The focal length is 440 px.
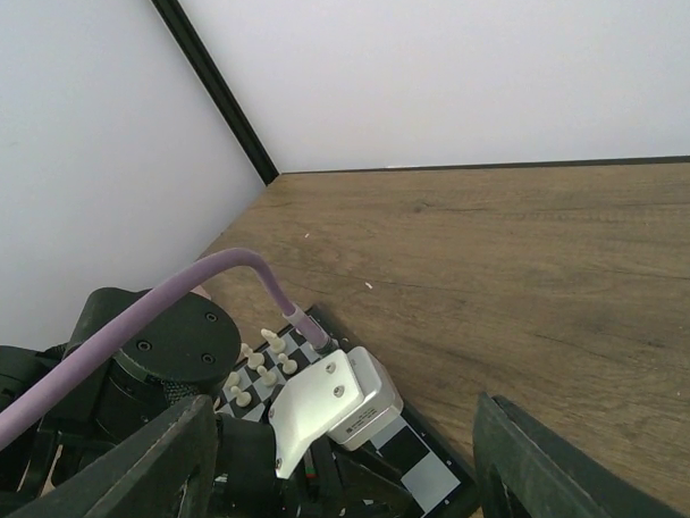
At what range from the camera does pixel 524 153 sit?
61.4 cm

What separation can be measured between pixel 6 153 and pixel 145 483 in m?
0.734

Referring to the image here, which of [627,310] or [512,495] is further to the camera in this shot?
[627,310]

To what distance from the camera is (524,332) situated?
1.331 ft

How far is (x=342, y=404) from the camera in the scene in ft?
0.743

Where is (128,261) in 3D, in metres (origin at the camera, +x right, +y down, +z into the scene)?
(-0.377, 0.005, 0.760)

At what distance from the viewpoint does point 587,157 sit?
57.0cm

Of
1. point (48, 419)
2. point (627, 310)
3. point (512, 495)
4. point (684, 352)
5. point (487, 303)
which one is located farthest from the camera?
point (487, 303)

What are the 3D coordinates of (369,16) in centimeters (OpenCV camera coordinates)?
(3.2, -32.3, 59.0)

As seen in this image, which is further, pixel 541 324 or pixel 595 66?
pixel 595 66

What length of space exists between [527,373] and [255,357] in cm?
27.8

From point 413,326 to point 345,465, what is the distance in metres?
0.229

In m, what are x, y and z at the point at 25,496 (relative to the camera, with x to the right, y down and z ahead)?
(-0.132, 0.098, 0.177)

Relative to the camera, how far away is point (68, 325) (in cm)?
69.8

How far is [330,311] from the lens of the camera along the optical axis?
1.754 feet

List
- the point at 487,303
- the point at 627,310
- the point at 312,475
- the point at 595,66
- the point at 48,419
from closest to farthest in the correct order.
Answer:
1. the point at 48,419
2. the point at 312,475
3. the point at 627,310
4. the point at 487,303
5. the point at 595,66

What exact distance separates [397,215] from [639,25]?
1.093ft

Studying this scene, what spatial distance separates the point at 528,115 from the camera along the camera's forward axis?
0.572m

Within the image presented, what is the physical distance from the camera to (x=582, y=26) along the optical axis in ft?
1.548

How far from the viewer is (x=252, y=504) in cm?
23.7

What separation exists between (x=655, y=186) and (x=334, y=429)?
0.442 m

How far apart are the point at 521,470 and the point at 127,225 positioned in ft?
2.616

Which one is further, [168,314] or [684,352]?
[684,352]
